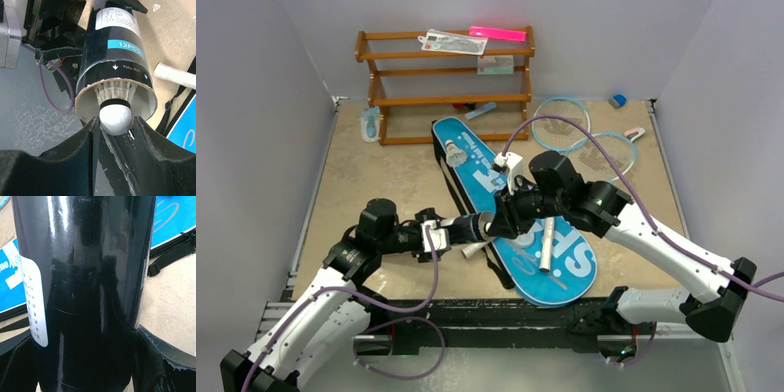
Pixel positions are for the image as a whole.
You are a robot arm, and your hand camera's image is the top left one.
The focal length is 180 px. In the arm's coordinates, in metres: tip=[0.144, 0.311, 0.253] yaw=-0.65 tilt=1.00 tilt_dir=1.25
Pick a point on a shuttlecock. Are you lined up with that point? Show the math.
Shuttlecock: at (115, 117)
Where the gripper would land if lowered straight down: (117, 119)
Error right in the image ~ 0.007 m
Error up in the image ~ 0.003 m
Image right, in the arm's axes = (cos(yaw), sin(yaw)) = (cos(-0.65), sin(-0.65)) = (0.796, -0.605)
Image up, in the arm's axes = (-sin(yaw), cos(yaw)) = (0.605, 0.796)
Move = error right * image right + error up * image up = 0.007 * (0.796, -0.605) + 0.003 * (0.605, 0.796) = (0.007, -0.002) m
Target = tip + move = (0.144, 0.311) + (0.007, -0.002) = (0.151, 0.309) m
Length of the move = sqrt(0.007**2 + (-0.002)**2) = 0.007 m
Lined up (within 0.02 m)? 0.007 < 0.02, so yes
